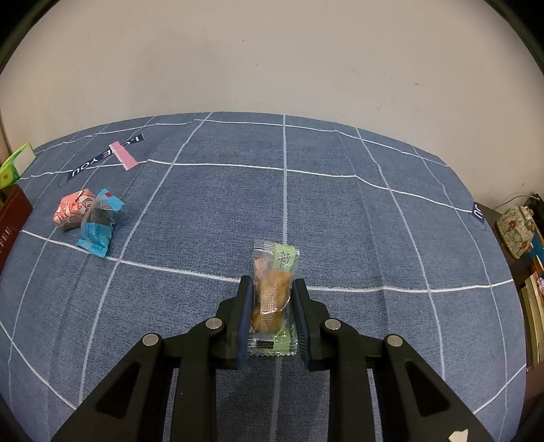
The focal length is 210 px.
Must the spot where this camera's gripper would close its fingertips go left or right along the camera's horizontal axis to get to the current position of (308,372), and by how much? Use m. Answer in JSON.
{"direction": "right", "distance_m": 0.020}

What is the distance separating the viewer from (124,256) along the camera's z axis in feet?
0.44

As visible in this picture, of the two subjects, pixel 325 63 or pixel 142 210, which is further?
pixel 325 63

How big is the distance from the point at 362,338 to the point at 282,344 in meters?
0.05

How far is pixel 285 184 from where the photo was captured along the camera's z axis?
7.71 inches

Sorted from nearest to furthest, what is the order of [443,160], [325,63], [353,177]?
[353,177]
[325,63]
[443,160]

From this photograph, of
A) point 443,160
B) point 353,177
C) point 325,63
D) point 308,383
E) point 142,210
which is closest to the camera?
point 308,383

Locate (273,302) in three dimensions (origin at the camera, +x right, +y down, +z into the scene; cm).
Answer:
(0.2, 3.7, 10.5)

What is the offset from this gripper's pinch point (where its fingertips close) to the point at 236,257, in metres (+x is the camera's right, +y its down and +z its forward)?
(-0.024, -0.018, 0.013)

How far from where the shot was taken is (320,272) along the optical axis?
0.14 m

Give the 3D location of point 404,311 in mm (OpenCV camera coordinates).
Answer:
(96, 58, 121)

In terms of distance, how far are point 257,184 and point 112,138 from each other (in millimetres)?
302

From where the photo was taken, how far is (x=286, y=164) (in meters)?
0.22

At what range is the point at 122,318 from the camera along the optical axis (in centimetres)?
10.3

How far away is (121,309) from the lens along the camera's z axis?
10.7 centimetres

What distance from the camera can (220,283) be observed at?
0.423 ft

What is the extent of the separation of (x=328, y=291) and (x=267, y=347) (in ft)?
0.18

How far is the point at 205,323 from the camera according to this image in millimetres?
76

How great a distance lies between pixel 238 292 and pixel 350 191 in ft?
0.52

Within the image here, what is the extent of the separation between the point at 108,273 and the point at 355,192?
23.4 cm

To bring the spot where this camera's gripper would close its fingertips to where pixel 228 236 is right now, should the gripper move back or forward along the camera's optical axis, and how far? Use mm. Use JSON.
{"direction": "forward", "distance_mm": 24}

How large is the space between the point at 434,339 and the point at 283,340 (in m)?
0.12

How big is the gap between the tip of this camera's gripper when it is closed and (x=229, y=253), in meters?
0.04

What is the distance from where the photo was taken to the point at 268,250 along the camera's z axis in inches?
5.31

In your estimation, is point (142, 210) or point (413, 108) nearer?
point (142, 210)

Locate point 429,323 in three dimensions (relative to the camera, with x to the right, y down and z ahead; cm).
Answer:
(12.1, 7.0, 11.3)

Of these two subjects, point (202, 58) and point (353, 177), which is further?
point (202, 58)
